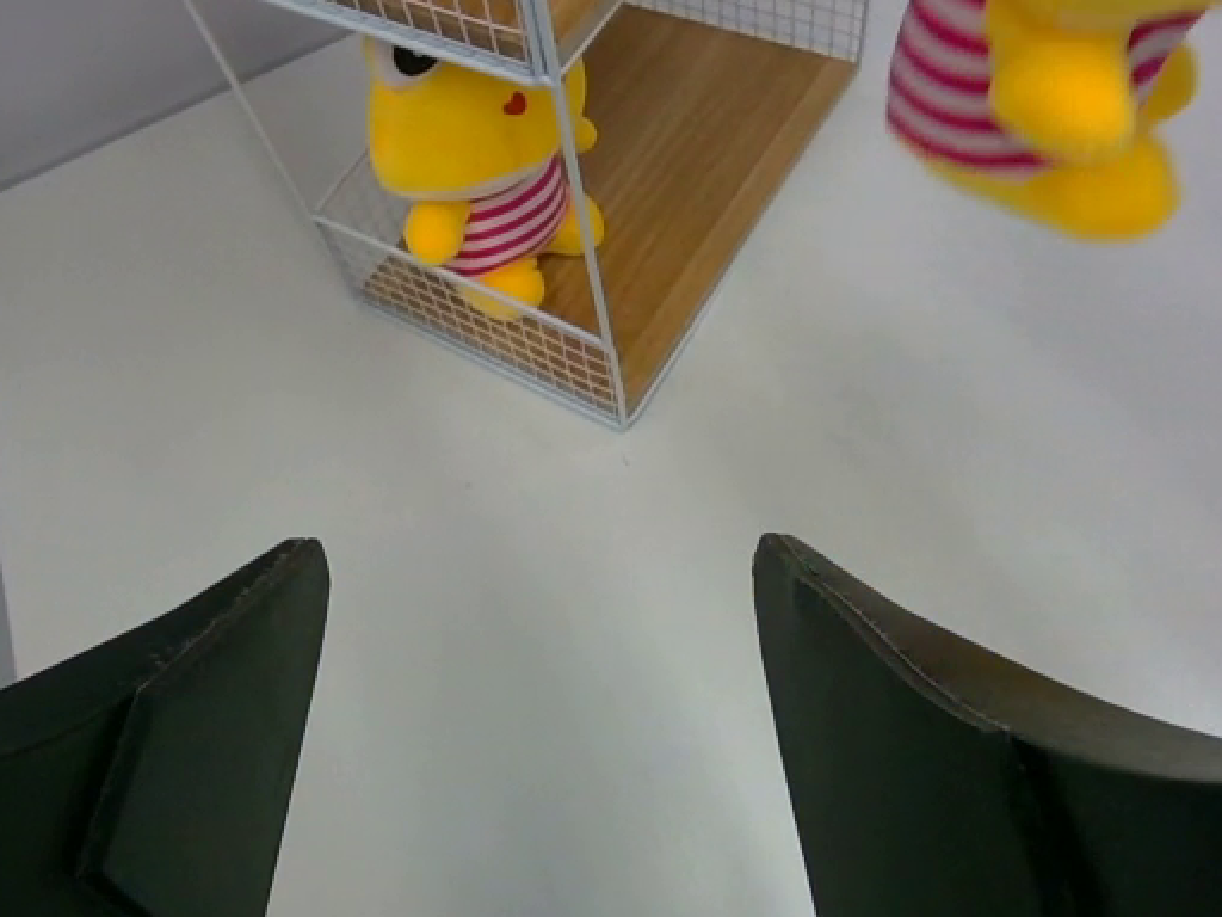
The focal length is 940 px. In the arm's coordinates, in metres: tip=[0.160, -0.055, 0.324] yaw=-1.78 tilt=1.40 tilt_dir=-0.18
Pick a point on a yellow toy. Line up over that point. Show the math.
Yellow toy: pixel (461, 142)
Where the gripper would land: (666, 829)
Gap right in the picture ≈ -0.064 m
Gap up in the picture ≈ 0.275 m
Picture right, in the arm's axes = (cos(yaw), sin(yaw)) = (cos(-1.78), sin(-1.78)) = (-0.208, -0.978)
Picture up, in the arm's axes = (-sin(yaw), cos(yaw)) = (0.978, -0.208)
Move = gap right · picture right + gap up · picture up = -0.064 · (-0.208, -0.978) + 0.275 · (0.978, -0.208) = (0.282, 0.005) m
New position = tip + move = (0.160, -0.055) + (0.282, 0.005) = (0.442, -0.050) m
Length of the move = √(0.282² + 0.005²) = 0.282 m
Lined up to begin with (within 0.02 m)? 0.282 ≥ 0.02, so no
